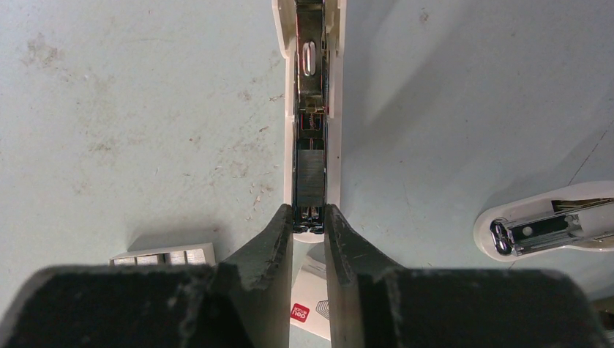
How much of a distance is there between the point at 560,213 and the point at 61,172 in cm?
26.9

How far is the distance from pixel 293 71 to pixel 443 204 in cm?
10.3

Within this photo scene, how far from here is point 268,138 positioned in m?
0.174

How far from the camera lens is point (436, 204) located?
6.57 inches

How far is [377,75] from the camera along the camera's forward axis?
0.168m

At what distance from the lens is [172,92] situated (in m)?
0.178

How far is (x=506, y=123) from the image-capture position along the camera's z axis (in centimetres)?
16.2

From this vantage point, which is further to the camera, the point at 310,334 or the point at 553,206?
the point at 310,334

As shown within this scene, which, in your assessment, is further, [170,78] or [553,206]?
[170,78]

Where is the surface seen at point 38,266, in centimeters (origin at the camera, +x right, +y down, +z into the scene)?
(-16.2, 5.6, 18.9)

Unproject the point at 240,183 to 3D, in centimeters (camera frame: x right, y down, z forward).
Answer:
(-3.7, 0.5, 17.6)

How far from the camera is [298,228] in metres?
0.153

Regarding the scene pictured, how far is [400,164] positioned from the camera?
0.168 m

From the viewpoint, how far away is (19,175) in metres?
0.189

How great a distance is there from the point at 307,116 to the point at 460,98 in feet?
0.275

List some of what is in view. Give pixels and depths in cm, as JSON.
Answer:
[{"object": "staples", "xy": [164, 256], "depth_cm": 17.5}, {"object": "white printed box", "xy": [313, 304], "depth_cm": 15.8}]

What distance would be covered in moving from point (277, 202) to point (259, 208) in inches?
0.43
